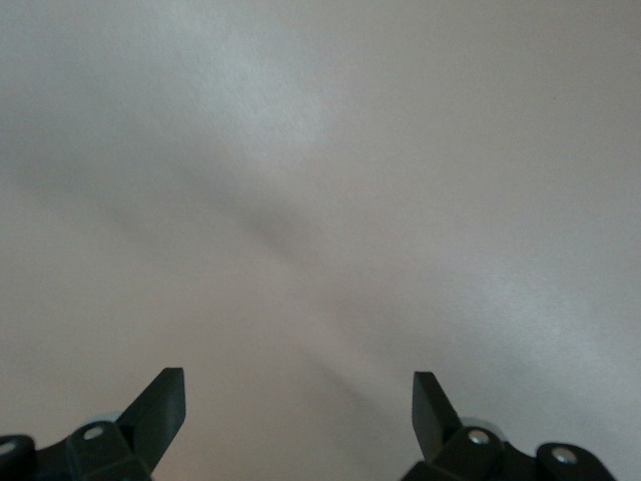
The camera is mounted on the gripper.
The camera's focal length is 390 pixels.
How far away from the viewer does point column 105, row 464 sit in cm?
8.6 centimetres
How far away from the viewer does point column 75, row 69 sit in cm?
28.7 centimetres
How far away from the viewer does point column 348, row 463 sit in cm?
30.6 centimetres
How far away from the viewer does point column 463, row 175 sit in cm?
27.7 centimetres
